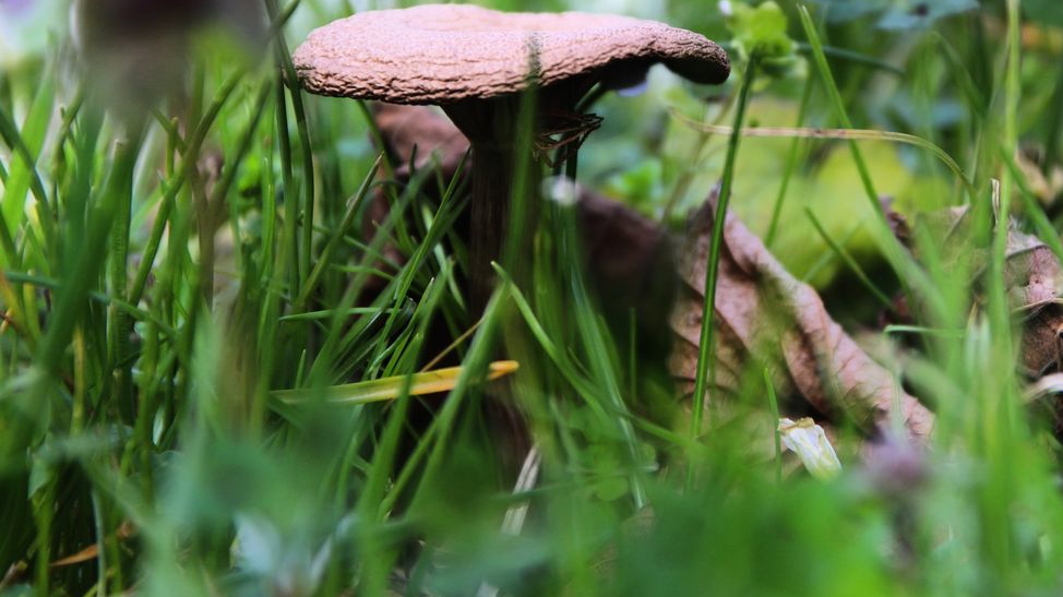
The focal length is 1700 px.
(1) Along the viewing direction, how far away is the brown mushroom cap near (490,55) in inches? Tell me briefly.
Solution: Depth: 6.4 in.
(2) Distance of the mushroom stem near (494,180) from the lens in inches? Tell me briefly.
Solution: Estimated at 7.1 in.
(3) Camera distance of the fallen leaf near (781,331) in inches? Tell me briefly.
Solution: The depth is 7.4 in.
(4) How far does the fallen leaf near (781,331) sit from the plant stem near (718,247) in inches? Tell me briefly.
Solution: Just about 0.7 in.
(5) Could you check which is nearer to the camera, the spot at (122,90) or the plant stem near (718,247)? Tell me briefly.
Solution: Should be the spot at (122,90).
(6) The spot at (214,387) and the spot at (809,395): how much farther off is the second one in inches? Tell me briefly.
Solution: Looks like 1.1 in.
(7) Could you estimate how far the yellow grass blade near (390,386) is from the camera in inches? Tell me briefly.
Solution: 6.5 in from the camera.
